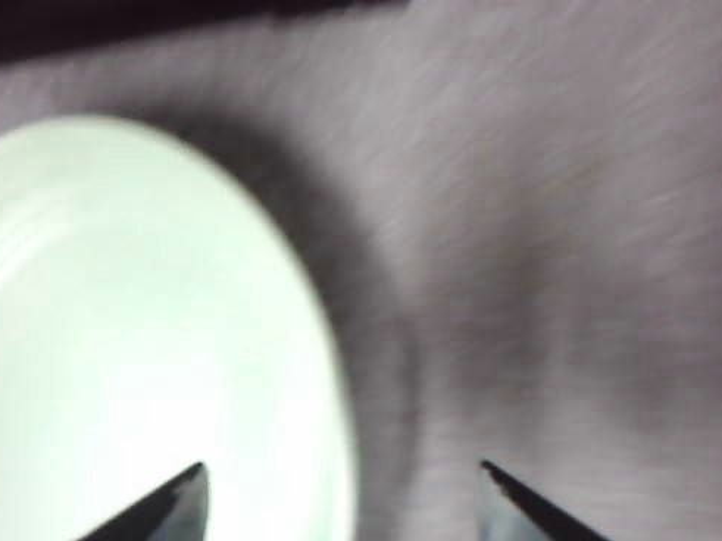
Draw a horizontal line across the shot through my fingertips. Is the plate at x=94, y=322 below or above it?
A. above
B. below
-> A
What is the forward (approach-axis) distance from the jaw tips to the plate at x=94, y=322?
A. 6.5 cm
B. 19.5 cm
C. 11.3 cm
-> C
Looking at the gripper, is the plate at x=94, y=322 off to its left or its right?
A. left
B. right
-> A
